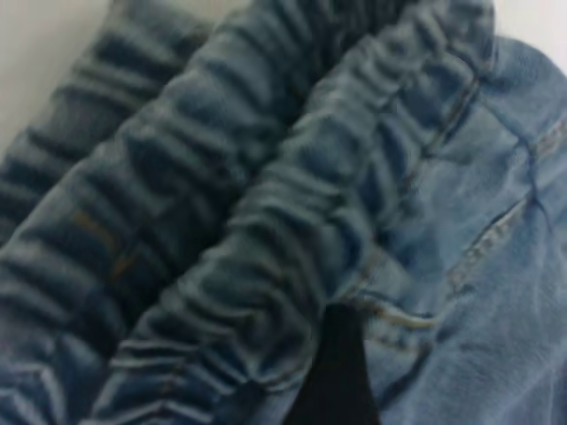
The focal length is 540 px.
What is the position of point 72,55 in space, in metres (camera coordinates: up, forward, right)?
(0.062, 0.206, -0.082)

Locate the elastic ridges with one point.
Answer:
[266, 230]

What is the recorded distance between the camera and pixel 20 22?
196 millimetres

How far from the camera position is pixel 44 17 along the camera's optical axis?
0.657ft

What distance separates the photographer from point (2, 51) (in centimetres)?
19.4

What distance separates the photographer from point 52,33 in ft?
0.662

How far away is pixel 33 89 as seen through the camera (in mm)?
201

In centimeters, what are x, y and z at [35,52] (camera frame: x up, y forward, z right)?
(6.1, 20.0, -9.2)

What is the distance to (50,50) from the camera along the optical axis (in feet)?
0.663

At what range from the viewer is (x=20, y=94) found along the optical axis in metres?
0.199

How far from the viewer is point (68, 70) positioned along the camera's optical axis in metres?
0.205
